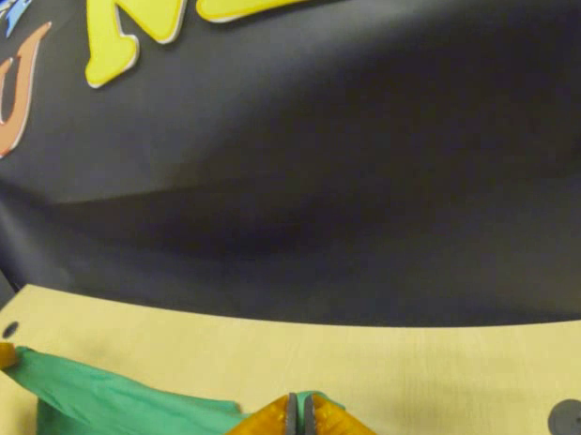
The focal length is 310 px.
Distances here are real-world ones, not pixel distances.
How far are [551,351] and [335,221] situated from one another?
279 mm

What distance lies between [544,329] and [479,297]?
3.99 inches

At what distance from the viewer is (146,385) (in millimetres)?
239

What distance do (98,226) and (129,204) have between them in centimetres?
10.5

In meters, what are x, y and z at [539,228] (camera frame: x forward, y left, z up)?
(0.198, -0.216, 0.002)

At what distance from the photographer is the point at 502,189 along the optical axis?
0.199 metres

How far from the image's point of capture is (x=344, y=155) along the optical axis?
23.4cm

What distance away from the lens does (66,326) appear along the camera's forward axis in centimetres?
34.5

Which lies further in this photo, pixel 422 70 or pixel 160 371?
pixel 160 371

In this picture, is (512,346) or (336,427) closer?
(336,427)

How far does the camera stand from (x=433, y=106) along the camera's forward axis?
188mm

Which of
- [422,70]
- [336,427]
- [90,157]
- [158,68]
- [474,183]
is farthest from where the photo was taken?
[90,157]

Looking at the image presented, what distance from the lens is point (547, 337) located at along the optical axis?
0.208 metres

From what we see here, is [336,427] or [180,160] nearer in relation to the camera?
[336,427]

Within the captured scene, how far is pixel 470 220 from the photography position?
223 millimetres

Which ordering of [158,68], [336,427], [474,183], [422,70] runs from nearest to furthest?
[336,427] < [422,70] < [474,183] < [158,68]

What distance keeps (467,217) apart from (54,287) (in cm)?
90.3

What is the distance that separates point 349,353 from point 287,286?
0.115 metres

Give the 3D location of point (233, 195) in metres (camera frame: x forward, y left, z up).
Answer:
(0.290, 0.055, 0.025)

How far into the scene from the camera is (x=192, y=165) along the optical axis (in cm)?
28.4

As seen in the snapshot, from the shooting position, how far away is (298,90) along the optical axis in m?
0.214

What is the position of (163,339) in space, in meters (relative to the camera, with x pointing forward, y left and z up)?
(0.308, 0.154, -0.158)

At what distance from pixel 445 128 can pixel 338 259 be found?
0.172 metres
